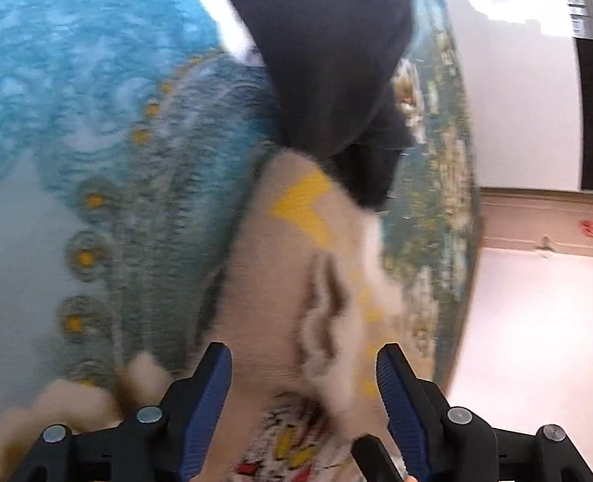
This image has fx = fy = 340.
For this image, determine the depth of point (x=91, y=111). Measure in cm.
Around 12.7 centimetres.
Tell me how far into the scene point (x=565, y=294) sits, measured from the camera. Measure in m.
Depth: 1.859 metres.
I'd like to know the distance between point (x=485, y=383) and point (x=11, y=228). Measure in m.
I'd say 2.367 metres.
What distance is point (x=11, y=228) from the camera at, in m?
Approximately 0.100 metres.
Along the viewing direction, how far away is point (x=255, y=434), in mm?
That's 195 millimetres.
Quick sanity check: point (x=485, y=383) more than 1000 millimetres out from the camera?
Yes
